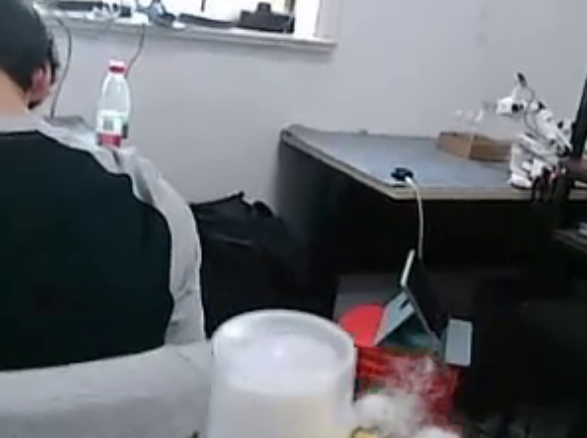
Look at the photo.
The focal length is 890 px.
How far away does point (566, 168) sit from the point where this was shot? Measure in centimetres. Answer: 257.3 cm
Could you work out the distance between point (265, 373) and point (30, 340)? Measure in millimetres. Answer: 716 mm
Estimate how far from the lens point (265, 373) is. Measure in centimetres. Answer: 11.6 cm
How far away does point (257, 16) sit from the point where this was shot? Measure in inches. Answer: 116.1 in
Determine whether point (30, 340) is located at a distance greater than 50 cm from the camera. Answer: Yes
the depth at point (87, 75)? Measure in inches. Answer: 106.5 in
